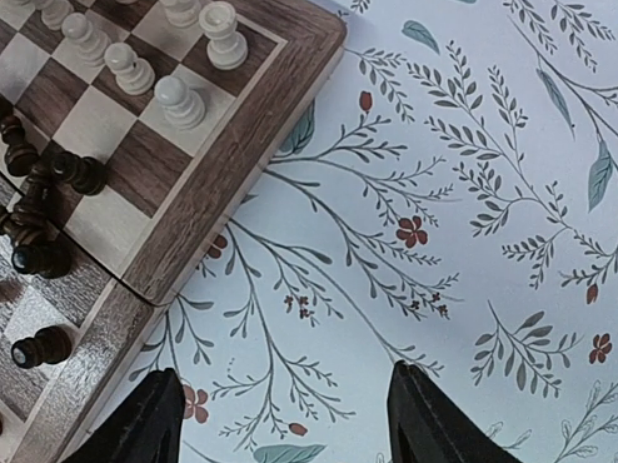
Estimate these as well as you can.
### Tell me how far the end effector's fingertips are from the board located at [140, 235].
Estimated at 9.1 cm.

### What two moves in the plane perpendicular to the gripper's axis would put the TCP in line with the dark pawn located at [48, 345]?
The in-plane displacement from the gripper axis to the dark pawn located at [48, 345] amounts to 9.1 cm to the left and 3.5 cm down.

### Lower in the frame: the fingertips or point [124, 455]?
Point [124, 455] is lower in the frame.

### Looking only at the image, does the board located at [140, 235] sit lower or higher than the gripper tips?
The board located at [140, 235] is higher in the image.

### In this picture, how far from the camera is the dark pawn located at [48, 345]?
The dark pawn located at [48, 345] sits about 14.1 cm away.

